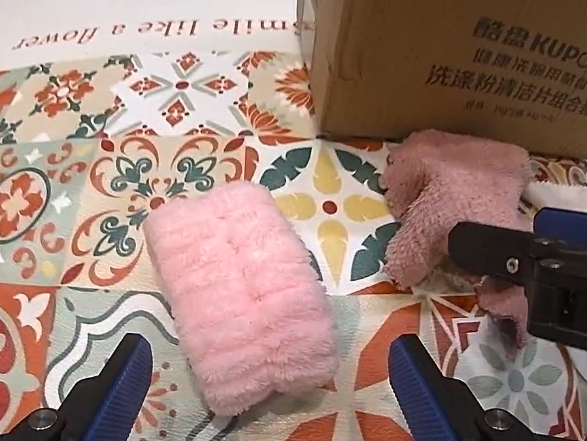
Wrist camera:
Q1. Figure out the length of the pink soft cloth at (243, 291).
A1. 80 mm

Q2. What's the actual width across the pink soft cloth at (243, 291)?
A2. 52 mm

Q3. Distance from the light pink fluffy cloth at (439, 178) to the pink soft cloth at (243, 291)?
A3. 94 mm

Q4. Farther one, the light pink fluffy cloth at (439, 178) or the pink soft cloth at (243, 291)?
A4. the light pink fluffy cloth

